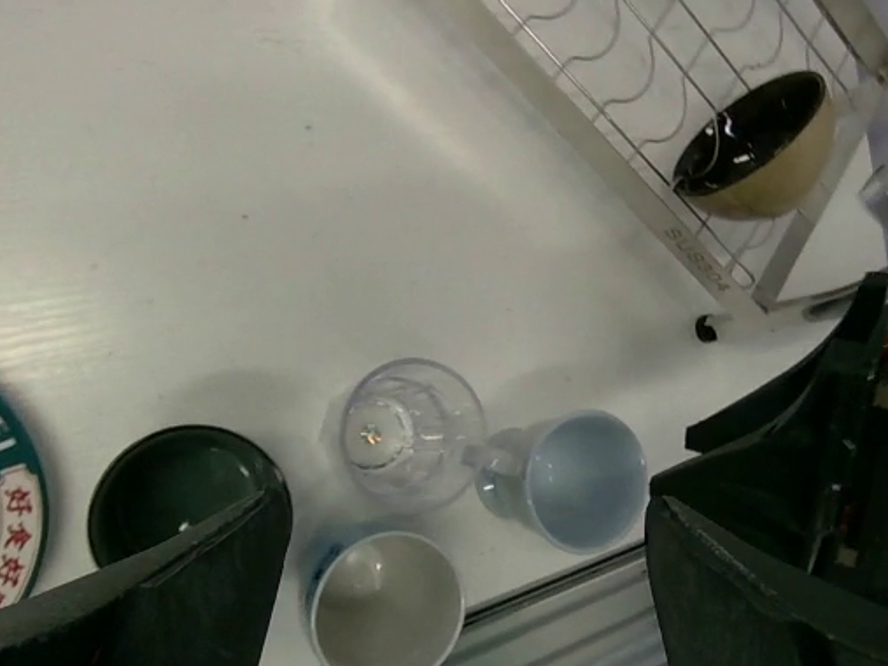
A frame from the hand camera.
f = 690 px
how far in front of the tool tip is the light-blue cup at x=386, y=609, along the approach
86 mm
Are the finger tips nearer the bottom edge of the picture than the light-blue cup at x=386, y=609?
no
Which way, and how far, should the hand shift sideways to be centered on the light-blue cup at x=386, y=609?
left 55 mm
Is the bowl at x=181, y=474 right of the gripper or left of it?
left
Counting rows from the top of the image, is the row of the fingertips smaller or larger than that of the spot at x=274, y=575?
smaller
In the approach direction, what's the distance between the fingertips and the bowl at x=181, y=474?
139 mm
